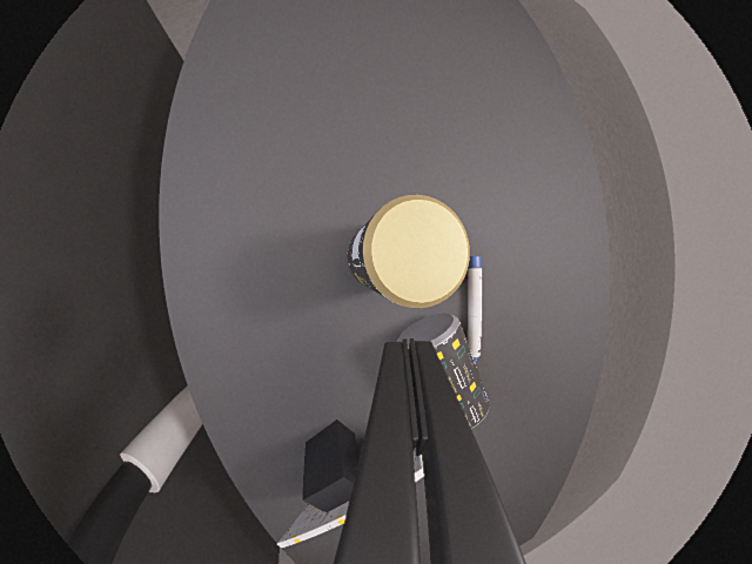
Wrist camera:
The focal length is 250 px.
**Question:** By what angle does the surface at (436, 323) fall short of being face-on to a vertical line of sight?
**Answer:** Approximately 90 degrees.

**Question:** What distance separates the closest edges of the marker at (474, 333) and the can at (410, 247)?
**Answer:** Approximately 6.6 centimetres.

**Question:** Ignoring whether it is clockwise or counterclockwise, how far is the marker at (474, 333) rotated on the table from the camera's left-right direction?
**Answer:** Approximately 87 degrees.

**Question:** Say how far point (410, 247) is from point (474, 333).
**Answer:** Approximately 17.9 centimetres.

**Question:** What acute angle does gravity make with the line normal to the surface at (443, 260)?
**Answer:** Approximately 0 degrees.

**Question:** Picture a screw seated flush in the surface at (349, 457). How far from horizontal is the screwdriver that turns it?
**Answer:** Approximately 0 degrees.

